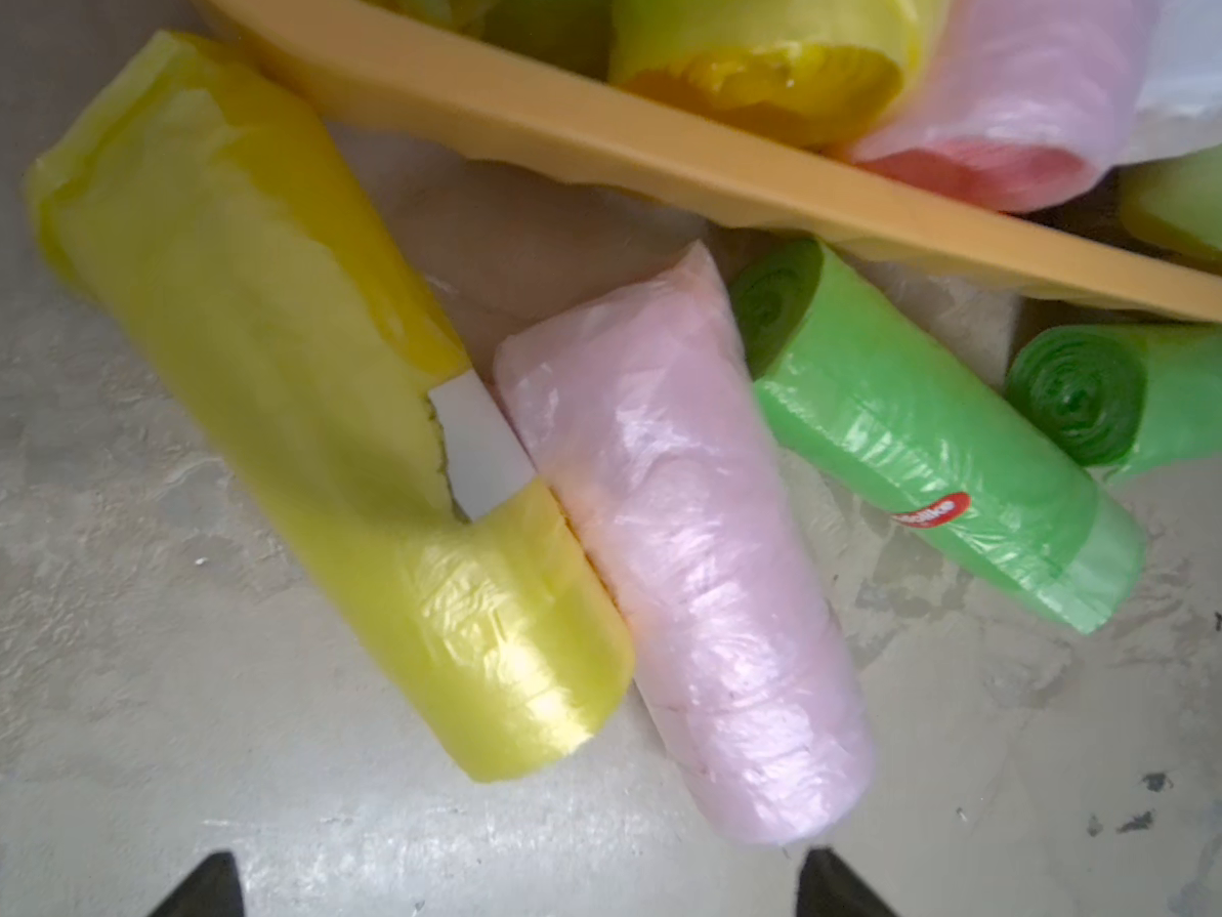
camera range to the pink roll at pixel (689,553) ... 14.3 centimeters
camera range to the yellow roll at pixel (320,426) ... 11.5 centimeters
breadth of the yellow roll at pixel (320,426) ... 4.6 centimeters
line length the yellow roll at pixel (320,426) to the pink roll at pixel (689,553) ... 7.7 centimeters
